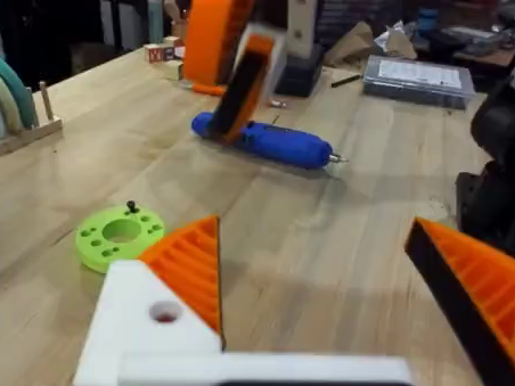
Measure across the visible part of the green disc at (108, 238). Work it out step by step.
Physical span ≈ 8.8 cm
Edges: (79, 253), (158, 215)
Apparent span = √((158 − 79)² + (253 − 215)²) = 88 px
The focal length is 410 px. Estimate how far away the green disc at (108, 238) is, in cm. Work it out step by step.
Distance from the camera = focal length × physical span / apparent span = 410 × 8.8 / 88 = 41.0 cm
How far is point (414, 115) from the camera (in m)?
0.73
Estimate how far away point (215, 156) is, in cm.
58.4
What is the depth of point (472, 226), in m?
0.45
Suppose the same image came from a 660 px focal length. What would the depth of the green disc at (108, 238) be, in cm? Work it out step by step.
Distance from the camera = focal length × physical span / apparent span = 660 × 8.8 / 88 = 66.0 cm
